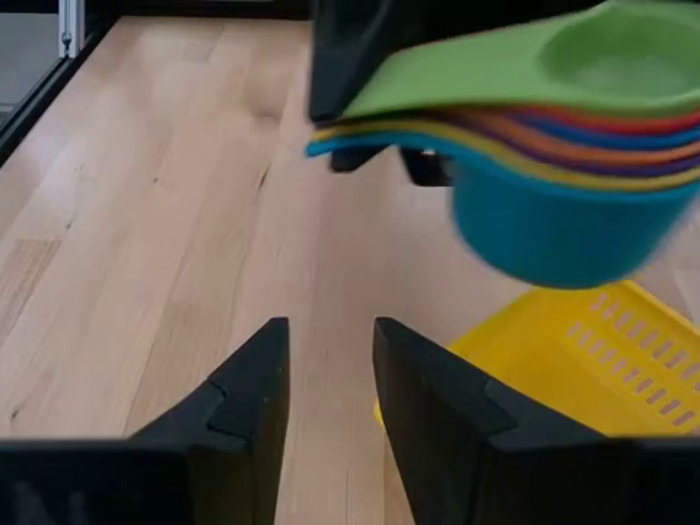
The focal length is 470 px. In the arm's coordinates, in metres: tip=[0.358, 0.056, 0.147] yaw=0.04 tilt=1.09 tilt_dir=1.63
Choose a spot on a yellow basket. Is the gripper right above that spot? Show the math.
Yellow basket: at (598, 352)
Spot straight below the gripper: (331, 513)
Error right in the picture ≈ 0.149 m
Error up in the picture ≈ 0.075 m
Picture right, in the arm's axes = (cos(yaw), sin(yaw)) = (cos(0.04), sin(0.04)) = (0.999, 0.040)
Picture up, in the arm's axes = (-sin(yaw), cos(yaw)) = (-0.040, 0.999)
Move = error right × picture right + error up × picture up = 0.149 × (0.999, 0.040) + 0.075 × (-0.040, 0.999) = (0.146, 0.081) m
New position = tip + move = (0.358, 0.056) + (0.146, 0.081) = (0.504, 0.137) m
Distance to move = √(0.146² + 0.081²) = 0.167 m
Lined up (within 0.02 m)? 0.167 ≥ 0.02, so no
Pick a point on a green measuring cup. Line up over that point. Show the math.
Green measuring cup: at (632, 59)
Spot straight below the gripper: (331, 513)
Error right in the picture ≈ 0.095 m
Error up in the picture ≈ 0.085 m
Picture right, in the arm's axes = (cos(yaw), sin(yaw)) = (cos(0.04), sin(0.04)) = (0.999, 0.040)
Picture up, in the arm's axes = (-sin(yaw), cos(yaw)) = (-0.040, 0.999)
Move = error right × picture right + error up × picture up = 0.095 × (0.999, 0.040) + 0.085 × (-0.040, 0.999) = (0.092, 0.089) m
New position = tip + move = (0.358, 0.056) + (0.092, 0.089) = (0.450, 0.145) m
Distance to move = √(0.092² + 0.089²) = 0.128 m
Lined up already (within 0.02 m)? 0.128 ≥ 0.02, so no
